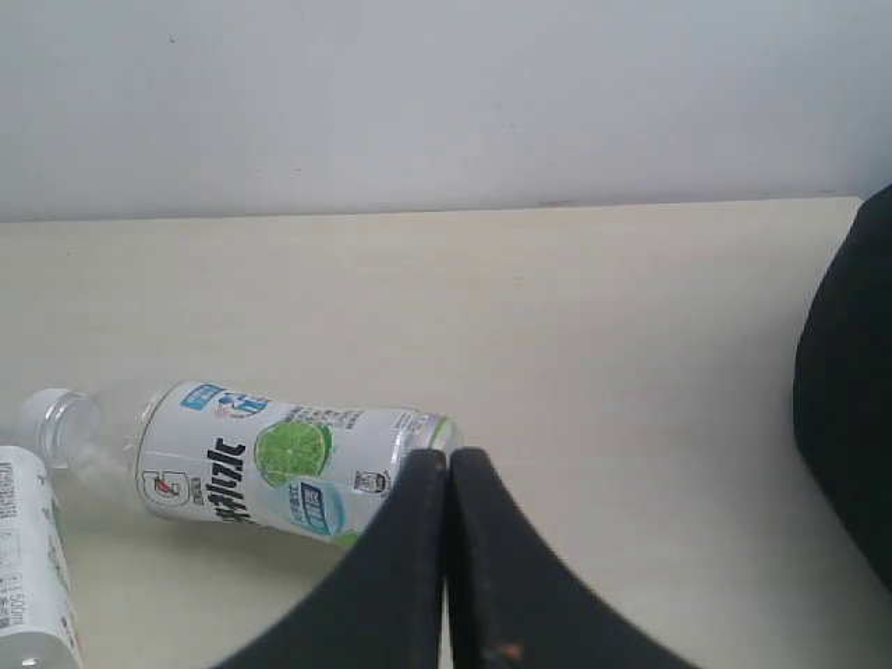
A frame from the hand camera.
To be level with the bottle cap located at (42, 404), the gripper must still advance 21.3 cm.
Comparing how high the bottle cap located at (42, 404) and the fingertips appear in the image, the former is higher.
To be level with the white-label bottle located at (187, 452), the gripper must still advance 16.8 cm.
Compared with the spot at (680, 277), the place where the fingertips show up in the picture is lower.
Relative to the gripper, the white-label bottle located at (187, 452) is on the left.
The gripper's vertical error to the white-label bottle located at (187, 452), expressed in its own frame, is 9.6 cm down.
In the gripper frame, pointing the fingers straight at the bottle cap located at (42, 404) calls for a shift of 20.2 cm to the left and 9.5 cm down.
